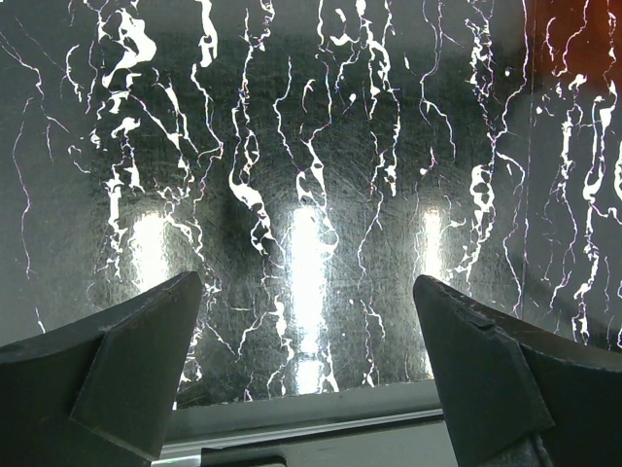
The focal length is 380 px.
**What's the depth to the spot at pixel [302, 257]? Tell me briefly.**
Roughly 32.2cm.

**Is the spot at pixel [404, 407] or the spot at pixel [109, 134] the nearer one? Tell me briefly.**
The spot at pixel [109, 134] is closest.

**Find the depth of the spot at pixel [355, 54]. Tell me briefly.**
I'd say 31.9cm.

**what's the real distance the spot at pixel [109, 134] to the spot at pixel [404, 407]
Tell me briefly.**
Roughly 34.6cm.

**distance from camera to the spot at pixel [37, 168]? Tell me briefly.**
Approximately 27.4cm.

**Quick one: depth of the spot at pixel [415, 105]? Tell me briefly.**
Depth: 33.4cm.

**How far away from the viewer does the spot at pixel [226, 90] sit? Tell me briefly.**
Somewhere near 29.9cm.

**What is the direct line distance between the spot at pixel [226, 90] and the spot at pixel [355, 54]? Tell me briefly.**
I'd say 11.3cm.

